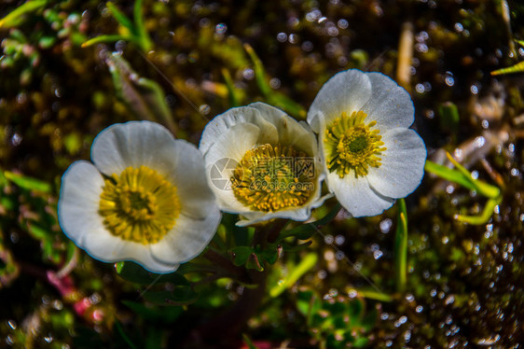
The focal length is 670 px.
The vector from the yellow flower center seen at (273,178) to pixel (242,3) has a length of 0.069 meters.
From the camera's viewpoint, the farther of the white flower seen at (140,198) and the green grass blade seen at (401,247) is the green grass blade.
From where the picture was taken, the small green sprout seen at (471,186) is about 0.113 meters away.
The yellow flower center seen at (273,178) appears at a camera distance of 0.092 meters.
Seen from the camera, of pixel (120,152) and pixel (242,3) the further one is pixel (242,3).
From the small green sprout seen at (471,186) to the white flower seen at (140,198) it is 0.057 meters.
